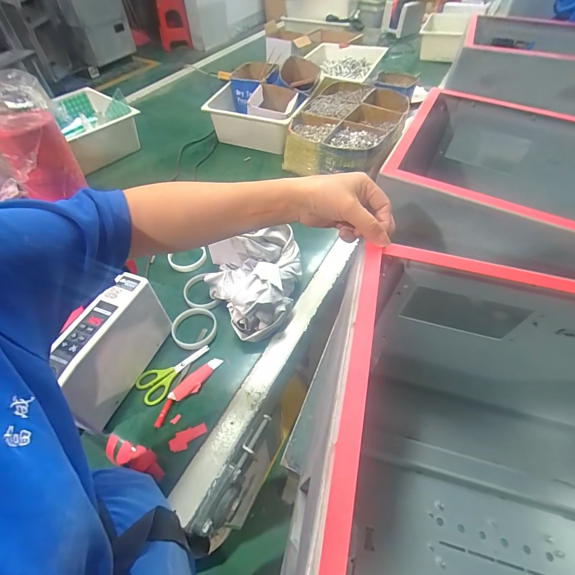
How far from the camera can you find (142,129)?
38.77 inches

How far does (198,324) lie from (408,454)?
42.2cm

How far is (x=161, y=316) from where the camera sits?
58.3 centimetres

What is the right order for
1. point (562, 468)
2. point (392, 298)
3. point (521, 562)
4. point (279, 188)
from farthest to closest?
point (562, 468) > point (521, 562) > point (392, 298) > point (279, 188)

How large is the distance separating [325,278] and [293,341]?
166 millimetres

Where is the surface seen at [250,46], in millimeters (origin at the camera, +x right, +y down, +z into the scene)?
(-194, -1232, 1569)

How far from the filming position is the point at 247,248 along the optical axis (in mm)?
588

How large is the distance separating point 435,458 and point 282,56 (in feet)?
4.490

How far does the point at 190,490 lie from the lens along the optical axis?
1.470 feet

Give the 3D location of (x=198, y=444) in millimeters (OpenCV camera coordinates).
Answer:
(-137, 239, 487)

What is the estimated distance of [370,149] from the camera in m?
0.809

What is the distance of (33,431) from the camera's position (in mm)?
209

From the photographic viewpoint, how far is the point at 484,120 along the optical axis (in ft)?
1.855

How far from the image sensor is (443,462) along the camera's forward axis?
1.567 ft

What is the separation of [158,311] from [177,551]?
0.350m

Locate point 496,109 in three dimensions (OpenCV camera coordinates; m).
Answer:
(0.365, -0.313, 0.550)

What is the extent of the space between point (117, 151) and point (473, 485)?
1.239 meters

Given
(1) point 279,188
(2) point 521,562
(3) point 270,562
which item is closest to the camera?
(1) point 279,188

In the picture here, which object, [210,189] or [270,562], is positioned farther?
[270,562]

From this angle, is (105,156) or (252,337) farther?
(105,156)

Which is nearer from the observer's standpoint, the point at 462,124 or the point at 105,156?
the point at 462,124

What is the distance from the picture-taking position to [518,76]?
714 mm

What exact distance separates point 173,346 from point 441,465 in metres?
0.477
